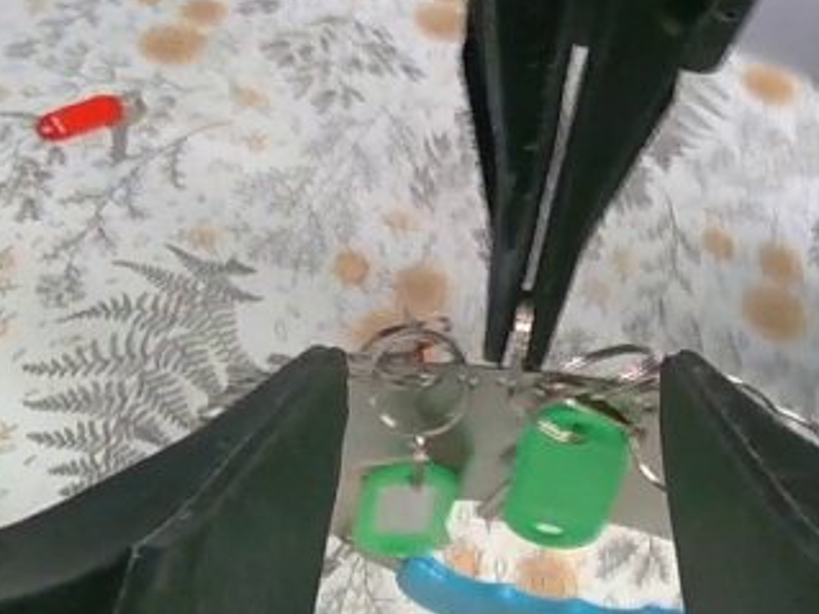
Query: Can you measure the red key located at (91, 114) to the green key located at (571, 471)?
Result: Straight line: 469 millimeters.
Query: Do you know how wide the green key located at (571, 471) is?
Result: About 21 millimeters, judging by the image.
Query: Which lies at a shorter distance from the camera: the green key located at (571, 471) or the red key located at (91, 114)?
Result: The green key, by the look of it.
